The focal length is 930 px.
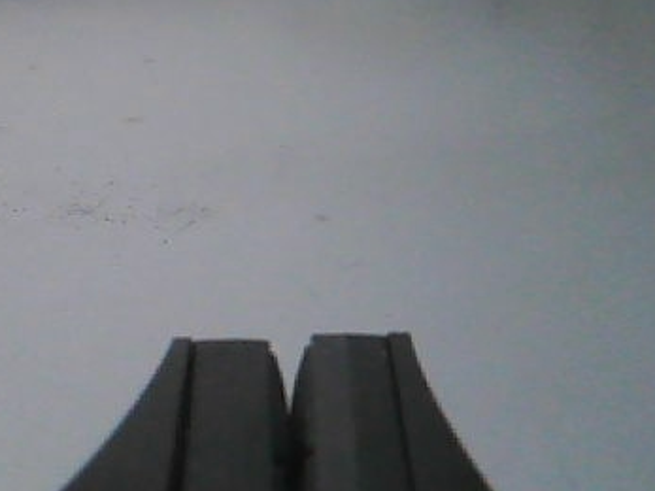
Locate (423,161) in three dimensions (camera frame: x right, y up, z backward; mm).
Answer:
(223, 195, -2163)

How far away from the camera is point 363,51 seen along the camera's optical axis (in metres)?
2.79

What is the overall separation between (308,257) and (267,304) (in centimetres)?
16.9

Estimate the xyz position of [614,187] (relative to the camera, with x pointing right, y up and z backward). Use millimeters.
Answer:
(611, 125, -2023)

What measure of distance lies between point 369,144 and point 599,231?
0.61 meters

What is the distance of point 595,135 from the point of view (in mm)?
2240

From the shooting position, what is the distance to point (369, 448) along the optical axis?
0.12 meters

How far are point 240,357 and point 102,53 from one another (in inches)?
113.59

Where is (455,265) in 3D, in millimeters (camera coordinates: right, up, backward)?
(242, -37, -1786)

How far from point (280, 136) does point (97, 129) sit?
1.595ft

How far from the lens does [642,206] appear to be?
6.383 ft

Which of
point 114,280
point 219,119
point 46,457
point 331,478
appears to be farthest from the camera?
point 219,119

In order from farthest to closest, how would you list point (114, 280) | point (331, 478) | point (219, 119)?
point (219, 119) > point (114, 280) > point (331, 478)

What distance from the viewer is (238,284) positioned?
5.749 feet

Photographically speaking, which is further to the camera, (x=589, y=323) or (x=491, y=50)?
(x=491, y=50)

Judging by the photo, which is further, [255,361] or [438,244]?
[438,244]

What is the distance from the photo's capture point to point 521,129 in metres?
2.29

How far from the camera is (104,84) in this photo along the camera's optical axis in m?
2.66

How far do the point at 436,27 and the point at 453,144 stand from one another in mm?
864

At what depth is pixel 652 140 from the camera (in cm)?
220.8

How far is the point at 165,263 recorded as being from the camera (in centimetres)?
182.7

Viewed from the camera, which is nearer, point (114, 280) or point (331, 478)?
point (331, 478)

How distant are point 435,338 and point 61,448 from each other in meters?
0.62
